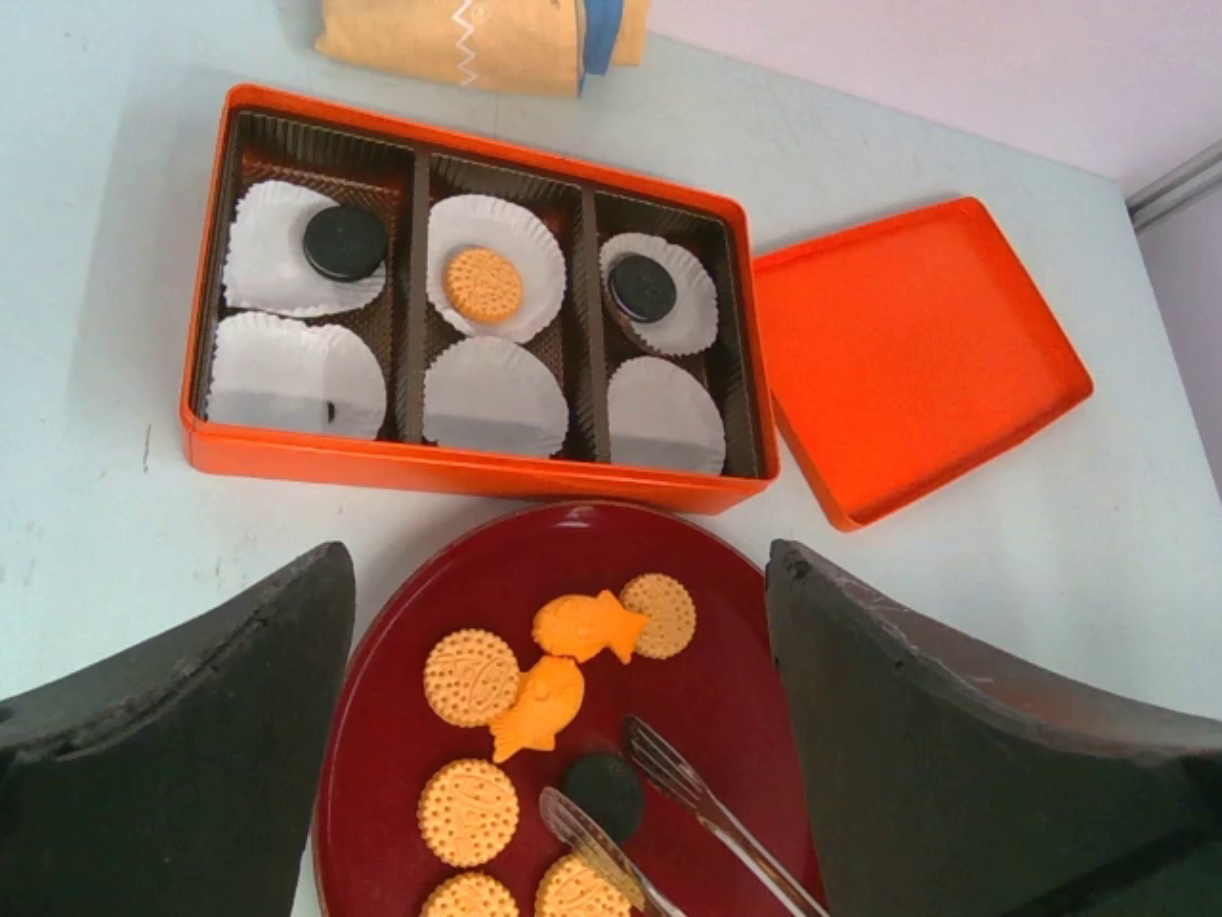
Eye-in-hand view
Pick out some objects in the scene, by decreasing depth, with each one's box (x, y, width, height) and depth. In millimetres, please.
- orange box lid: [754, 197, 338, 334]; 636 mm
- white paper liner: [600, 233, 118, 122]; 538 mm
- black round cookie: [607, 254, 71, 69]; 533 mm
- white paper liner: [607, 357, 119, 117]; 515 mm
- white paper liner: [426, 195, 139, 149]; 500 mm
- round yellow cracker: [445, 246, 78, 77]; 491 mm
- white paper liner: [424, 336, 145, 121]; 472 mm
- dark red plate: [315, 502, 506, 415]; 472 mm
- black round cookie: [302, 204, 86, 79]; 469 mm
- round yellow cracker: [619, 573, 78, 86]; 469 mm
- white paper liner: [223, 181, 165, 136]; 452 mm
- metal fork: [624, 716, 205, 201]; 440 mm
- orange fish cracker: [533, 590, 116, 73]; 437 mm
- white paper liner: [206, 311, 180, 128]; 431 mm
- black round cookie: [559, 753, 84, 91]; 422 mm
- orange fish cracker: [491, 655, 93, 109]; 422 mm
- round yellow cracker: [424, 629, 97, 99]; 412 mm
- round yellow cracker: [418, 758, 101, 109]; 392 mm

